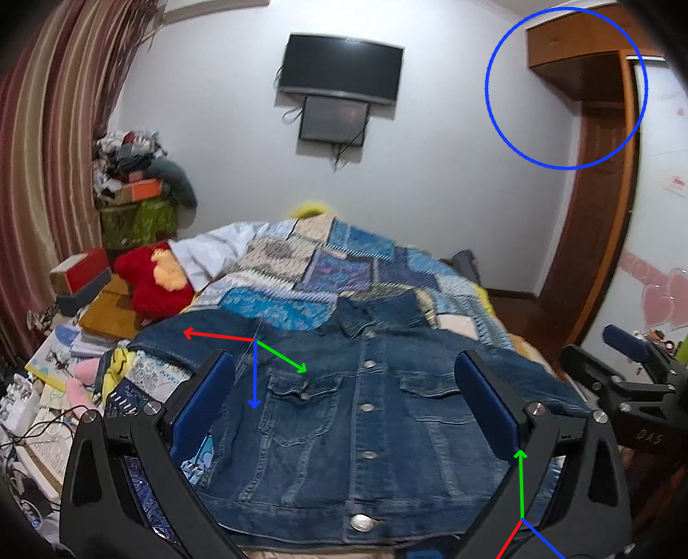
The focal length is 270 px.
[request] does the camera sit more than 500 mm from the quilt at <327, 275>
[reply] Yes.
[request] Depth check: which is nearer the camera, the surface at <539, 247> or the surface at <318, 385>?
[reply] surface at <318, 385>
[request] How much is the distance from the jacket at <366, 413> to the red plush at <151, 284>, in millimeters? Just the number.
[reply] 573
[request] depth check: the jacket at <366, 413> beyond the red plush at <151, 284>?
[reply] No.
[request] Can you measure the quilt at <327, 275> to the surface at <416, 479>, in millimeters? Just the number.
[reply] 653
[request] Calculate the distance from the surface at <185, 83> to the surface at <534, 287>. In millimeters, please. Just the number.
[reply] 3475
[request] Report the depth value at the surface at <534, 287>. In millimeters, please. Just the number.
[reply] 2134
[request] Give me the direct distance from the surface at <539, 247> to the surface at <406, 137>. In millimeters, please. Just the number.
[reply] 1602
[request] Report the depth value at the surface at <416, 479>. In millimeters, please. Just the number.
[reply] 200
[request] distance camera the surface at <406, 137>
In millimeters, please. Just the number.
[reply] 1546
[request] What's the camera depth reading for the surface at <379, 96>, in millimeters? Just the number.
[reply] 1364
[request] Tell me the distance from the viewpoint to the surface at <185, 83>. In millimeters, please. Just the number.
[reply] 1224
